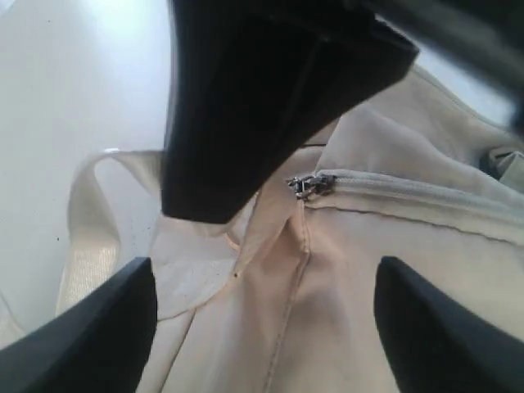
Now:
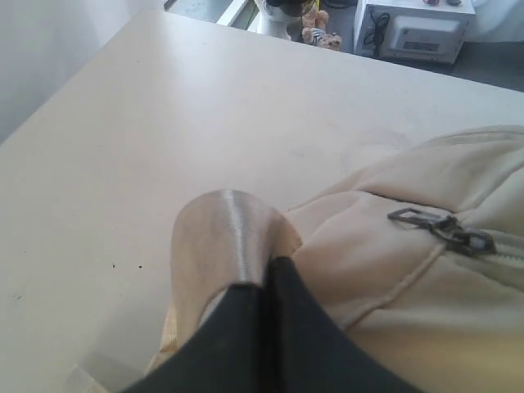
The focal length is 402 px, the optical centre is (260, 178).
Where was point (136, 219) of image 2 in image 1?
[67, 186]
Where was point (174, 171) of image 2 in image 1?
[101, 130]
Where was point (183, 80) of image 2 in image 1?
[97, 32]
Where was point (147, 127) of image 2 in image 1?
[64, 88]
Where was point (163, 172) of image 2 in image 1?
[89, 133]
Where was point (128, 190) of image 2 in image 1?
[53, 157]
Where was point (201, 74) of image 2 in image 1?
[116, 23]
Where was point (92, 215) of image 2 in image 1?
[17, 190]
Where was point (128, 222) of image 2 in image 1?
[59, 190]
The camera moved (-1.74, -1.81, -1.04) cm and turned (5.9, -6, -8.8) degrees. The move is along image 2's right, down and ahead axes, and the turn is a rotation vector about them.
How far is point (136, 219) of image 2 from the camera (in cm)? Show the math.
In image 1: (67, 186)
Lens distortion: small
Without the rotation = (67, 186) rotated by (-5.9, 6, 8.8) degrees = (114, 201)
Shift in x = 114 − 136 = -22 px
Pixels from centre = 114 − 260 = -146 px
Depth = (focal length × move right − pixels from centre × move ahead) / shift = (402 × (-1.74) − (-146) × (-1.04)) / (-22) = (-699.48 − 151.84) / (-22) = -851.32 / (-22) = 38.7 cm
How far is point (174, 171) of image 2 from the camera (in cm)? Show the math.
In image 1: (101, 130)
Lens distortion: small
Without the rotation = (101, 130) rotated by (-5.9, 6, 8.8) degrees = (155, 153)
Shift in x = 155 − 174 = -19 px
Pixels from centre = 155 − 260 = -105 px
Depth = (focal length × move right − pixels from centre × move ahead) / shift = (402 × (-1.74) − (-105) × (-1.04)) / (-19) = (-699.48 − 109.2) / (-19) = -808.68 / (-19) = 42.6 cm
